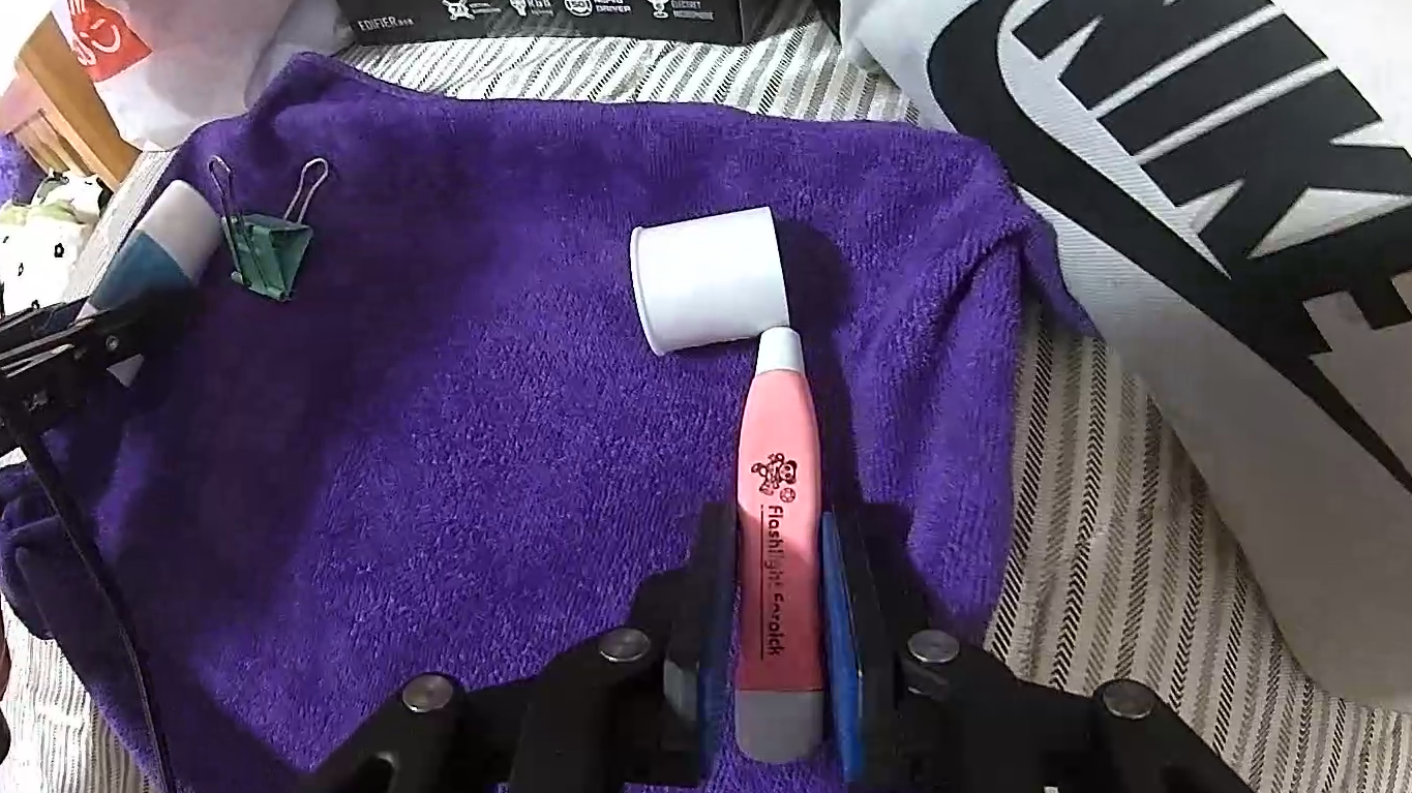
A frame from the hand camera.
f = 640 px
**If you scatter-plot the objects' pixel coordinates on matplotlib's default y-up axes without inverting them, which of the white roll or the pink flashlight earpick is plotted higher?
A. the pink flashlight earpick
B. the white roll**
A.

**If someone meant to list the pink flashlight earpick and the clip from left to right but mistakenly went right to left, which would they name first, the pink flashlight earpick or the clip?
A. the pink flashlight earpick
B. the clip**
A.

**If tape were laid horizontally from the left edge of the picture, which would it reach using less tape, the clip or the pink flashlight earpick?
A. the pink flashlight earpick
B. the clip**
B.

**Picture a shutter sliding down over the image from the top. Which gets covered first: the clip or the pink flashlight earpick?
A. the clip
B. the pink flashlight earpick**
A.

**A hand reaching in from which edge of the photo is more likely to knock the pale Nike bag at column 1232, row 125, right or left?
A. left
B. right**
B.

